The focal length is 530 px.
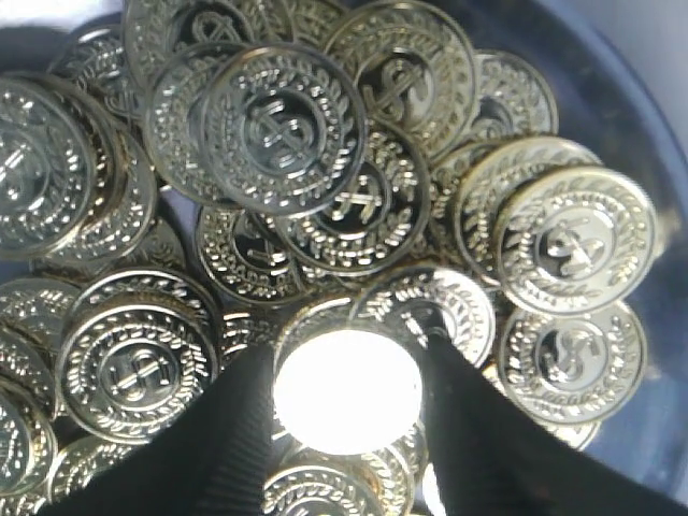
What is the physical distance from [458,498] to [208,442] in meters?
0.046

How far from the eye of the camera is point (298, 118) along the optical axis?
0.347ft

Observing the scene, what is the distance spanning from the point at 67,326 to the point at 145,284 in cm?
2.0

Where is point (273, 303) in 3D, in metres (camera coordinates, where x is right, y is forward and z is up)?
(-0.015, 0.120, -0.015)

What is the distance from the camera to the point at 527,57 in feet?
0.350

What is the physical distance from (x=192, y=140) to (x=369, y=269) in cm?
4.6

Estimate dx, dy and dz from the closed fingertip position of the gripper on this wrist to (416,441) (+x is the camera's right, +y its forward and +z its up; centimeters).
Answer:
(1.6, 0.8, -1.6)

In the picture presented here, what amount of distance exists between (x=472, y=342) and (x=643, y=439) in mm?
51

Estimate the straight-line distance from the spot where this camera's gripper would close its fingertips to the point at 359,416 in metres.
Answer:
0.007

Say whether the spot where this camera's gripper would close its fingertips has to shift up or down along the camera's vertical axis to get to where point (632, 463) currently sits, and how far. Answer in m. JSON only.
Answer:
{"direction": "down", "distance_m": 0.022}

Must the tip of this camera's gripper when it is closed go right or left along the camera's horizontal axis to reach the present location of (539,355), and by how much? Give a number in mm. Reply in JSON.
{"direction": "right", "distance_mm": 44}

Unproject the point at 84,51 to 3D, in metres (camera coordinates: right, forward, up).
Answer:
(-0.050, 0.104, 0.036)

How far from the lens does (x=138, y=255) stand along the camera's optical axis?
11.5cm

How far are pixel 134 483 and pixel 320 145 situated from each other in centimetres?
6.7

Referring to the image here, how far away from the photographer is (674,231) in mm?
115

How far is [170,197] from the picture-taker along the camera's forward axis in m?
0.113

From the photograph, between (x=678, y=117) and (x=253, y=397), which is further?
(x=678, y=117)

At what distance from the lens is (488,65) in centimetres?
10.7

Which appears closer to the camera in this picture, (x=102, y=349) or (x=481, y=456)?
(x=481, y=456)

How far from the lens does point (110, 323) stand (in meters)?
0.114

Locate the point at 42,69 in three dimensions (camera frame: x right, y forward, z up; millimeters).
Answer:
(-58, 104, 33)

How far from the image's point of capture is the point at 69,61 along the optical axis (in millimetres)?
104

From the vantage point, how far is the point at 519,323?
4.76 inches

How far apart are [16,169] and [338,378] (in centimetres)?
7.7
